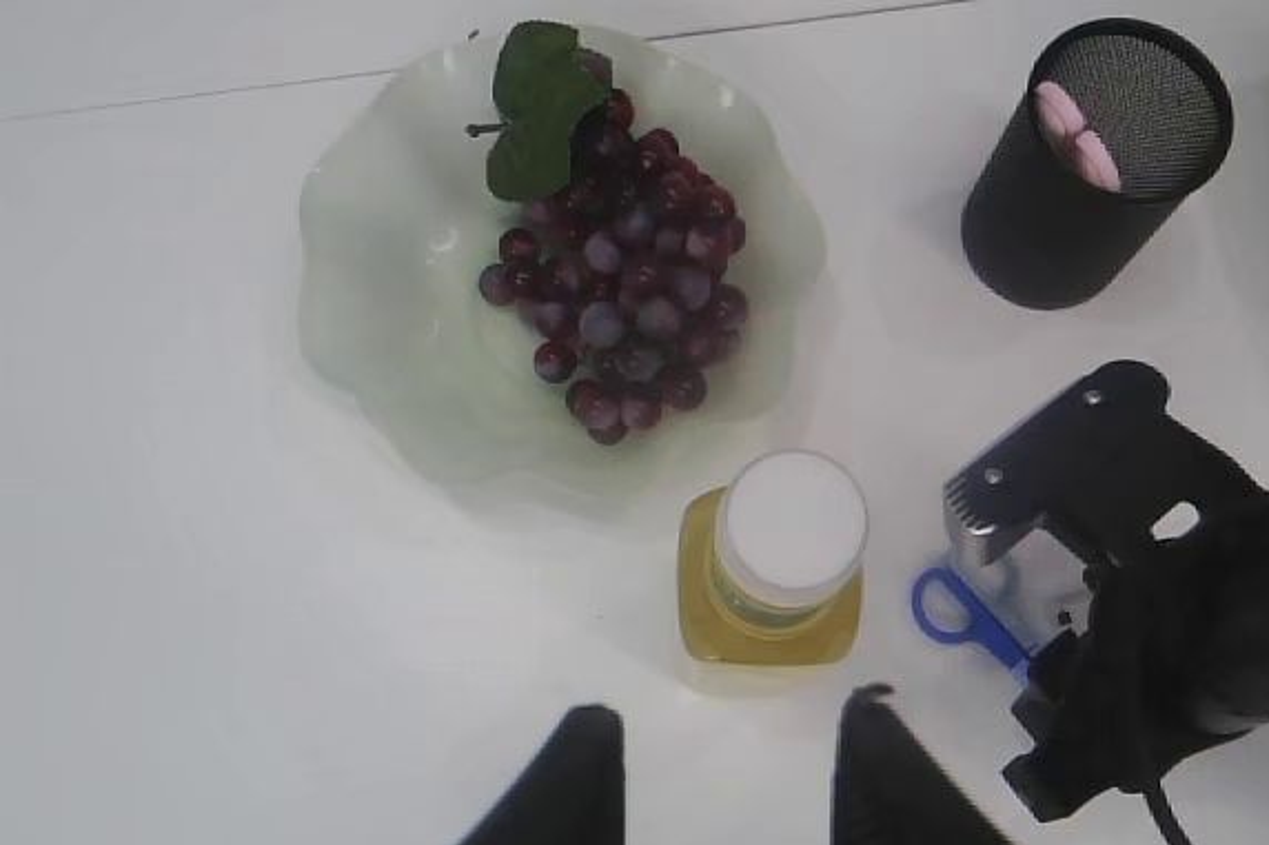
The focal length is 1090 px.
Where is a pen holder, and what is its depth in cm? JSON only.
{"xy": [1121, 123], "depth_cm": 45.2}
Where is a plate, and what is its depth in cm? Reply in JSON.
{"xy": [402, 222], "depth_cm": 49.2}
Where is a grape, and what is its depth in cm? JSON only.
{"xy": [604, 327], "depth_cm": 43.4}
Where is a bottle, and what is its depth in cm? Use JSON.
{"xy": [770, 544], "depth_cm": 27.9}
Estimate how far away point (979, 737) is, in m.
0.47
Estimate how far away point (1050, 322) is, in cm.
52.2
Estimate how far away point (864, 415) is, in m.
0.51
